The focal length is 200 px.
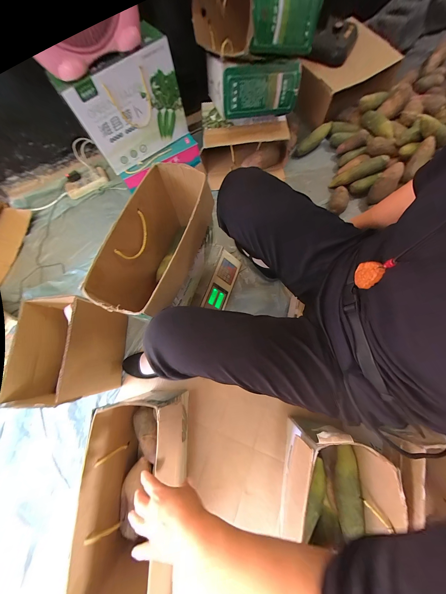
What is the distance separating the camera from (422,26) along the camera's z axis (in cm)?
104.5

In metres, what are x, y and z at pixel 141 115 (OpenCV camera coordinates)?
(-0.286, -0.636, 0.707)

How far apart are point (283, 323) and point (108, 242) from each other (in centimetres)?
40.7

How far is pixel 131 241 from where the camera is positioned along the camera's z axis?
0.499 m

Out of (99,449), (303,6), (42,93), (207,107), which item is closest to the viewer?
(99,449)

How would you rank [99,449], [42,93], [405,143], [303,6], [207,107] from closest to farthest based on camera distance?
1. [99,449]
2. [303,6]
3. [42,93]
4. [405,143]
5. [207,107]

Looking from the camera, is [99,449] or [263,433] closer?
[99,449]

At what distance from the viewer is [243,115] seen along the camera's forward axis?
760 millimetres

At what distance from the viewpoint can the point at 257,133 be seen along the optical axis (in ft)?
2.799

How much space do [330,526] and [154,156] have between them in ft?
4.289

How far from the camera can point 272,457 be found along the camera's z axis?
605mm

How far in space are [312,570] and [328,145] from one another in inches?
50.95

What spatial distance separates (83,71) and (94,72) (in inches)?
1.28

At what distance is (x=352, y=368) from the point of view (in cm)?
29.9

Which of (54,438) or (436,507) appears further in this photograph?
(54,438)

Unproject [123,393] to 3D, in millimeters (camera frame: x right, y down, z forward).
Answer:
(-346, 336, 699)

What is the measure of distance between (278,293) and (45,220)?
3.664 ft

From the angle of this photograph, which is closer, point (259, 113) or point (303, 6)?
point (303, 6)

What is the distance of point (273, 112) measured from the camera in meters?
0.778

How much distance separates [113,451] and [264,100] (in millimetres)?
1180

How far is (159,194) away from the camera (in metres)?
0.568

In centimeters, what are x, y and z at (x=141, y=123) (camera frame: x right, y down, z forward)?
(-29.3, -62.6, 72.7)

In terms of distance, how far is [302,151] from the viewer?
3.019 feet
